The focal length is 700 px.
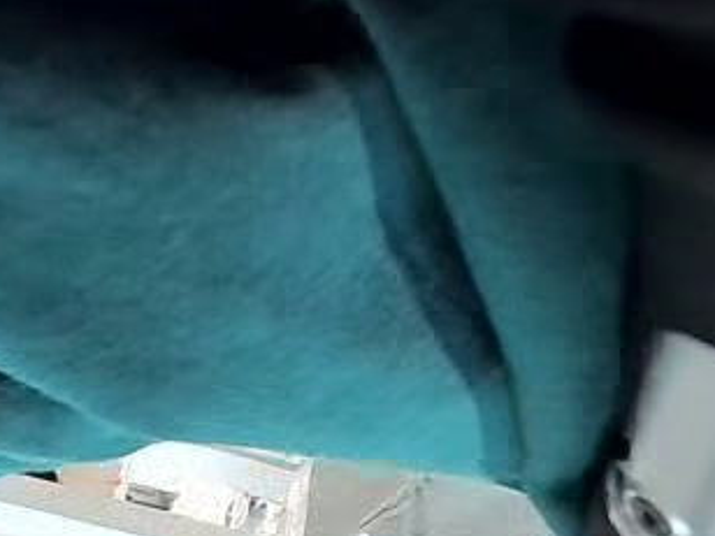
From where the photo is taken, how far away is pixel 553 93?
72mm

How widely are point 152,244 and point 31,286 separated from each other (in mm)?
16

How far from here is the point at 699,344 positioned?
7.1cm

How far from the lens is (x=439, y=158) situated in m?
0.076

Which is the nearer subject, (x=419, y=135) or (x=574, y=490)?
(x=419, y=135)

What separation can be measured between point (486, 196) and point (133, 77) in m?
0.038

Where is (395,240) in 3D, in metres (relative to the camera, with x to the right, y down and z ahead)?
(0.004, -0.003, 0.084)

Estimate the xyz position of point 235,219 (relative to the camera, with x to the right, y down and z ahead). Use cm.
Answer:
(-1.3, -0.5, 7.4)

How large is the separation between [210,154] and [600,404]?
53mm

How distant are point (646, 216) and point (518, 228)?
0.012 m

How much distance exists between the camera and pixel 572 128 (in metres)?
0.071

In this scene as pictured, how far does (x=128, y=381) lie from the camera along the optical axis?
82 mm

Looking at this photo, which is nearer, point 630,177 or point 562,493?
point 630,177

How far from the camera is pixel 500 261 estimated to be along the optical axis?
0.082 meters

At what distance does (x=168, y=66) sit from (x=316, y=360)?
37mm

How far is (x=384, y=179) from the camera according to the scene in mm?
79

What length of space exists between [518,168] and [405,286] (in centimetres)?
1.8

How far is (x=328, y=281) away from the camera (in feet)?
0.261

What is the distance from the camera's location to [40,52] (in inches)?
2.71

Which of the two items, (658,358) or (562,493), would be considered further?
(562,493)

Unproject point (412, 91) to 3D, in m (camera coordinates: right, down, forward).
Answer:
(0.005, -0.016, 0.070)
